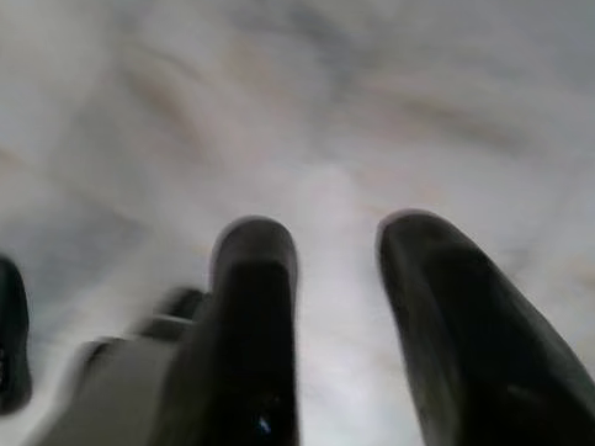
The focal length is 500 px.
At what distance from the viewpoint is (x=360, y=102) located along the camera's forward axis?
2.109 ft

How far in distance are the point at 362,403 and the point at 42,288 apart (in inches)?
17.28

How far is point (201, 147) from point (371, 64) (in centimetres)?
24.4

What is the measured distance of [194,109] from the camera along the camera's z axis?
63.5 cm

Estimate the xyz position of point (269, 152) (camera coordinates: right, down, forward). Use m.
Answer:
(-0.037, -0.090, 0.638)

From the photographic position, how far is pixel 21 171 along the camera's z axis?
0.627m

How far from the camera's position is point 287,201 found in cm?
63.9

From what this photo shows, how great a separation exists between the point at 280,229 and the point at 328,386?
588mm

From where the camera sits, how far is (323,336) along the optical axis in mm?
640

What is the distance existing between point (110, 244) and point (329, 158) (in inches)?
11.97

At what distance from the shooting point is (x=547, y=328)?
0.097m

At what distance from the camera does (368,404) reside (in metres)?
0.644

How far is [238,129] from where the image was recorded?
0.637 meters

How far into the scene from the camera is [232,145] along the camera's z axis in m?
0.637

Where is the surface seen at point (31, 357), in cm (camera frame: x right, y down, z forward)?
(-34.8, 17.6, 62.9)

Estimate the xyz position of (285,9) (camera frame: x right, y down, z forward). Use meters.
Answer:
(-0.016, -0.275, 0.637)

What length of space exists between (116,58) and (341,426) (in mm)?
561

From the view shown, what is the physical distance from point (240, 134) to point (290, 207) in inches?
4.45
